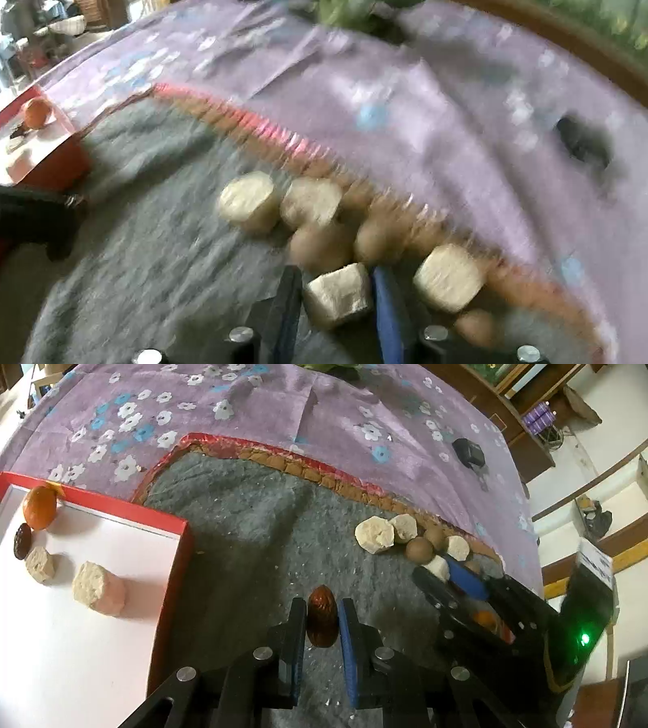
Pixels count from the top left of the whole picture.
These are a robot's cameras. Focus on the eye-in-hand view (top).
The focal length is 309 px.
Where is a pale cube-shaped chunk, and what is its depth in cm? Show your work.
Pixel: (339, 295)
Edge pixels: (305, 309), (371, 285)
Apparent size = √((371 − 305)² + (309 − 285)²) = 70 px
Actual size ≈ 2.5 cm
Depth = focal length × actual size ÷ apparent size = 309 × 2.5 ÷ 70 = 11.0 cm
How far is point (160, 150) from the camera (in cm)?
17.6
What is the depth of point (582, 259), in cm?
14.1
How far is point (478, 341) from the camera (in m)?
0.10
